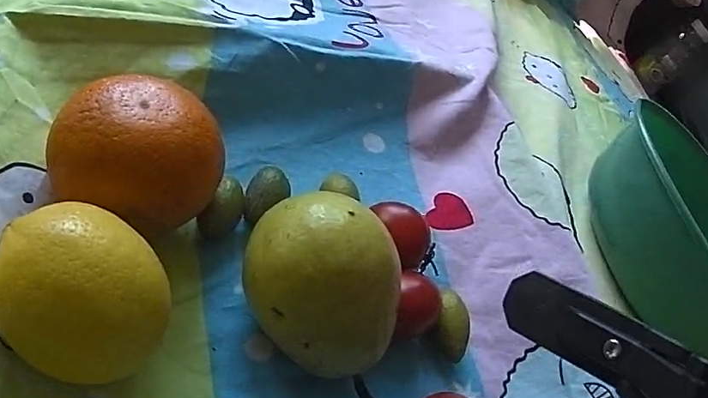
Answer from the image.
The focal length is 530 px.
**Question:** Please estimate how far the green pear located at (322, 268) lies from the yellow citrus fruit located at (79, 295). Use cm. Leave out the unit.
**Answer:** 7.2

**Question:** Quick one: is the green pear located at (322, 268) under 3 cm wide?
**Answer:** no

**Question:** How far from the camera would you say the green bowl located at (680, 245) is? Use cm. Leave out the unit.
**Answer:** 23.9

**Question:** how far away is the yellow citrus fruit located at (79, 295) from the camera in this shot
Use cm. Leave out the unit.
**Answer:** 13.0

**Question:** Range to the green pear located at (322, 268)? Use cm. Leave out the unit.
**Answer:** 16.0

